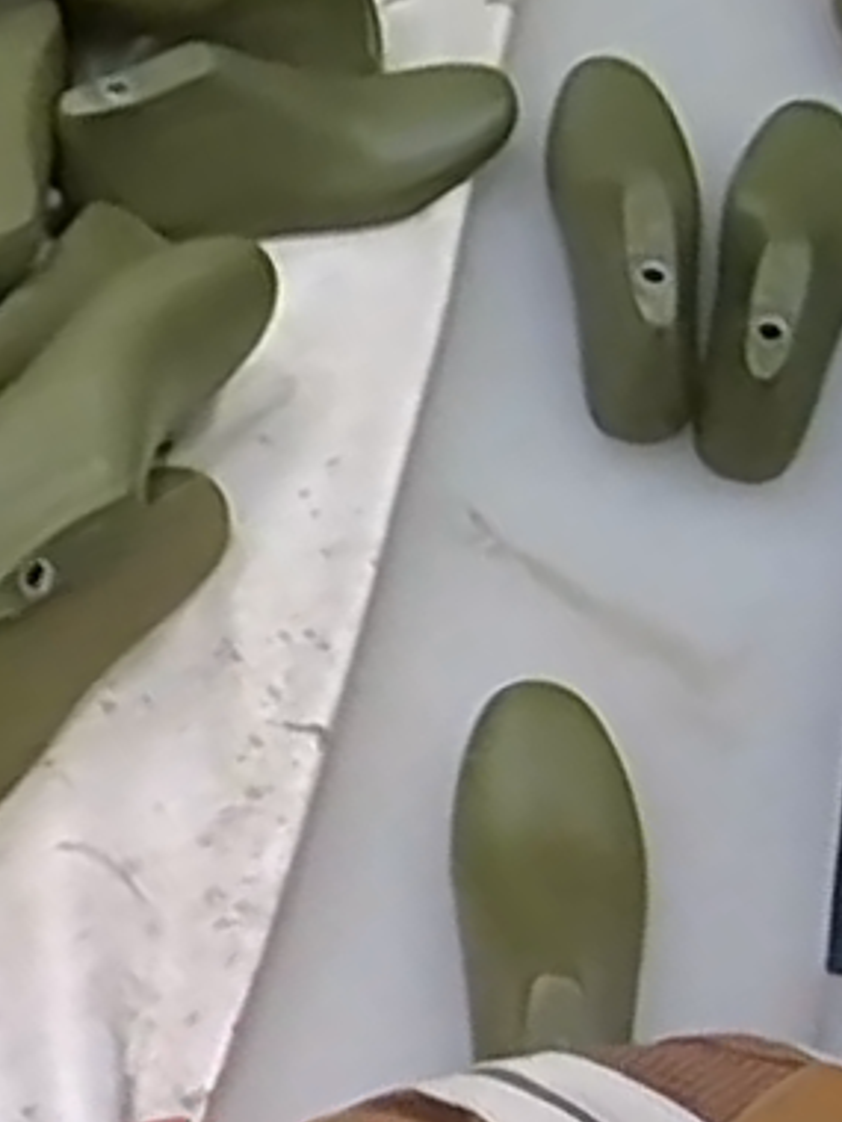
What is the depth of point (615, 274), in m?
0.829
